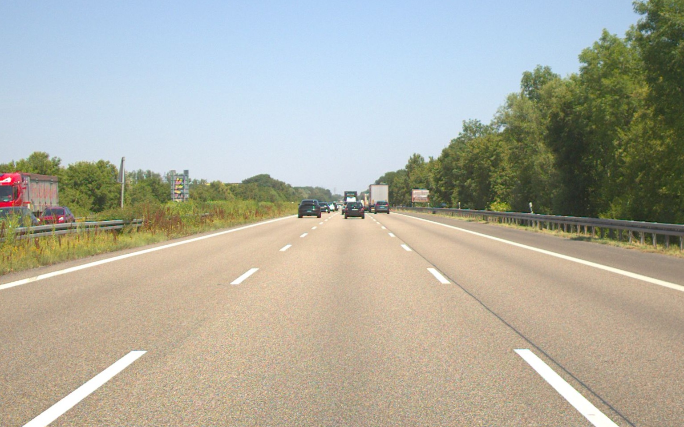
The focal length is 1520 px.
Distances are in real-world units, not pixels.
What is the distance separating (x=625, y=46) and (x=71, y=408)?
6253 centimetres

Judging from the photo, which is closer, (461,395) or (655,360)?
(461,395)

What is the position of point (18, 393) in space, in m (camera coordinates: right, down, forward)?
(-2.51, 1.38, 11.85)

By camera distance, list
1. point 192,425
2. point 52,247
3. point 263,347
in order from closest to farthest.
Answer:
point 192,425
point 263,347
point 52,247

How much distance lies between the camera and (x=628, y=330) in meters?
17.3

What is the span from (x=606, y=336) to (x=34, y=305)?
28.2ft

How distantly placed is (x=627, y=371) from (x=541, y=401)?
7.17 feet

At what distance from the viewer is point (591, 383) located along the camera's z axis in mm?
12350

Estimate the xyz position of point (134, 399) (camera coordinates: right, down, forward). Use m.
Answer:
(-1.55, 1.38, 11.41)

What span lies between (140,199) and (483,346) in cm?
4525

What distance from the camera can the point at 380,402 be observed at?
11.3 meters

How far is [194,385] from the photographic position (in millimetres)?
12267

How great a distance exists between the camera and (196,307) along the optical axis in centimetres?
2054

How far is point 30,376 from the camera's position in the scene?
1290cm

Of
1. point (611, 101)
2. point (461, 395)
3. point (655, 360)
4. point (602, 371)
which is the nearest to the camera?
point (461, 395)

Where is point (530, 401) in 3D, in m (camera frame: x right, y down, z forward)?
(1.39, 1.38, 11.24)

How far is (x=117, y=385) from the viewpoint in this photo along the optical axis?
40.7 ft

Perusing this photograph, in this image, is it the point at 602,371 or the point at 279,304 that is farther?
the point at 279,304

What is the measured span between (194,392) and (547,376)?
3.05 meters

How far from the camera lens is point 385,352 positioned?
14.8 metres

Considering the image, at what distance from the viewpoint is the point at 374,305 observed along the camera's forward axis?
21.4 metres

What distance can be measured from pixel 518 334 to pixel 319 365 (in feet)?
12.3

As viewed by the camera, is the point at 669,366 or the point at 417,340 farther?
the point at 417,340
